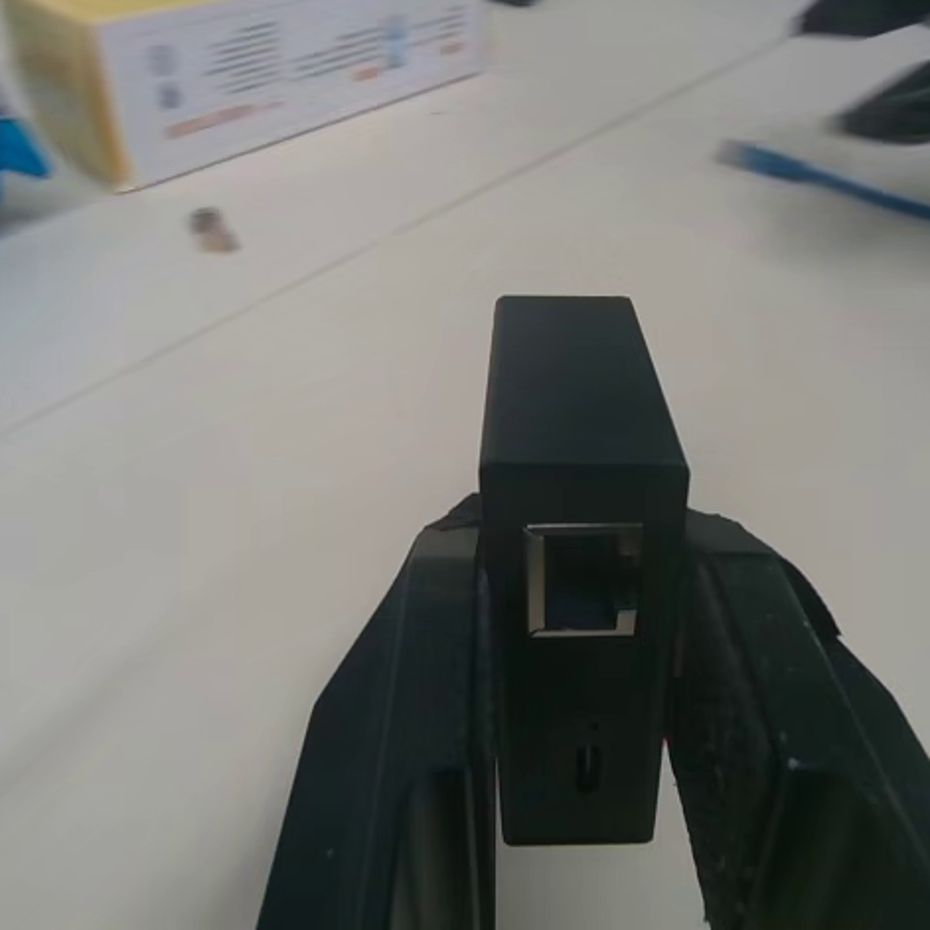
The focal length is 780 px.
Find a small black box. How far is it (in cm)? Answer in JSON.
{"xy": [581, 502], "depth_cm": 7.4}
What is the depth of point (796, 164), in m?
0.369
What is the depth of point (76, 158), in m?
0.320
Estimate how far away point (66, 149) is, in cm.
32.2
